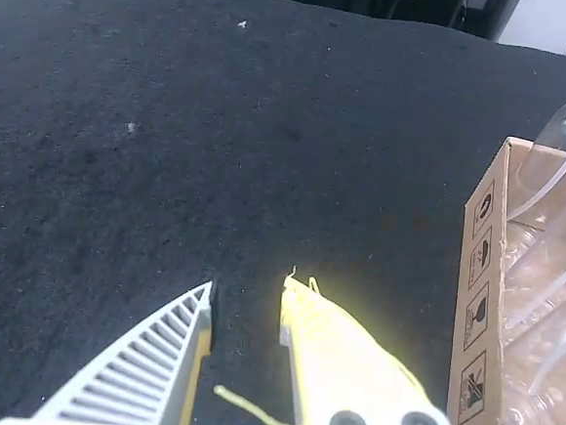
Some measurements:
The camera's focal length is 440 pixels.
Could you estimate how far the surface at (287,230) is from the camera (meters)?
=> About 0.236 m from the camera.
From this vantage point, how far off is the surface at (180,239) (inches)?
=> Looks like 8.9 in.
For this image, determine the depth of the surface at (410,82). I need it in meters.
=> The depth is 0.326 m.
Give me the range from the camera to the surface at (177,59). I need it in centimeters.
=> 31.9 cm or so.
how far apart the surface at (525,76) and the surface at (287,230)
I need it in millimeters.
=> Looks like 237 mm.
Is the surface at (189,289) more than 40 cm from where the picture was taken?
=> No.
